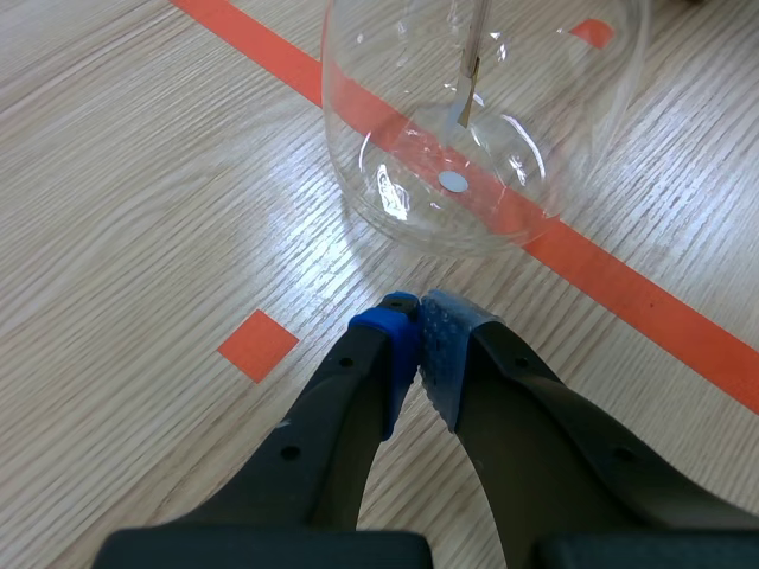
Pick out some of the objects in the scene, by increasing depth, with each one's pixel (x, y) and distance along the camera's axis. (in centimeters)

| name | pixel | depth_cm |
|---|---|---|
| red tape | [261, 343] | 15.8 |
| clear plastic cup | [454, 127] | 19.7 |

